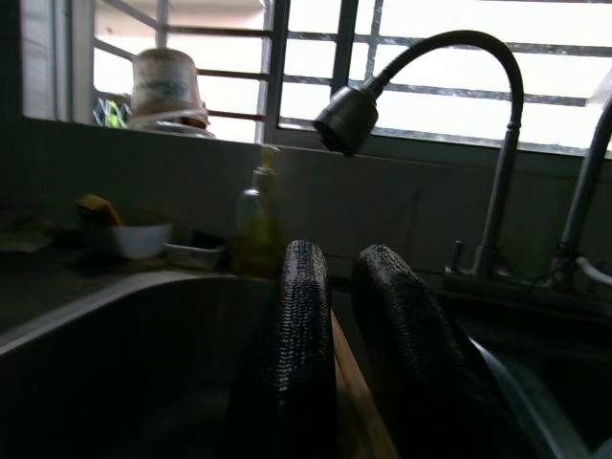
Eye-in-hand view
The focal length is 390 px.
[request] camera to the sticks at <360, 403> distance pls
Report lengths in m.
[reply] around 0.074 meters
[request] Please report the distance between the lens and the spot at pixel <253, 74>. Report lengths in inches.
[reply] around 38.8 inches
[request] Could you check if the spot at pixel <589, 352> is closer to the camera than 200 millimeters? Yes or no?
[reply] no
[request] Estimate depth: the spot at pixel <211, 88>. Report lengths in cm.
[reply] around 101.8 centimeters
